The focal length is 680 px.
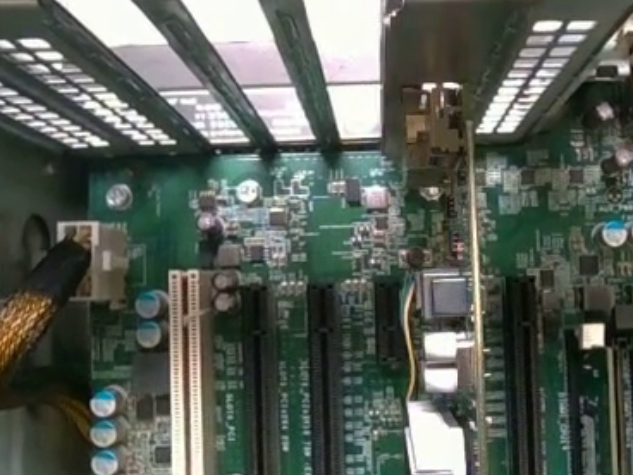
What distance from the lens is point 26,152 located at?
0.206 metres

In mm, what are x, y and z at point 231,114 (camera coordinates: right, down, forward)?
(-22, -32, 184)

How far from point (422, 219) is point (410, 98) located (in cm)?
6.1

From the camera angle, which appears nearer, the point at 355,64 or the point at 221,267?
the point at 355,64

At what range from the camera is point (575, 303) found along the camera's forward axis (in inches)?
8.19

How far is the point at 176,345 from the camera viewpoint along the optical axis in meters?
0.206

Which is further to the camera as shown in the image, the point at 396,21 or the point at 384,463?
the point at 384,463

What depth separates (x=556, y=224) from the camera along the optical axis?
21.1 cm

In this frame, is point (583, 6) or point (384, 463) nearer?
point (583, 6)

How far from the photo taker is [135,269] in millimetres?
223

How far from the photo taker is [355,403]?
0.695ft

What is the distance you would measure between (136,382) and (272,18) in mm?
135

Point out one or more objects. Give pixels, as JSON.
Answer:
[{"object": "gpu", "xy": [442, 365]}, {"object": "yellow braided cable", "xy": [9, 348]}]

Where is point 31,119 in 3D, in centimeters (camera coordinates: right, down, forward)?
(-7.3, -3.0, 18.4)

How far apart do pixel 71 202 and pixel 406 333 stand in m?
0.115

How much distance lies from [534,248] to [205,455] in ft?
0.395

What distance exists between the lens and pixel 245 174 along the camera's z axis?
0.224 m

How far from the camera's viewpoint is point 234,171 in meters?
0.224
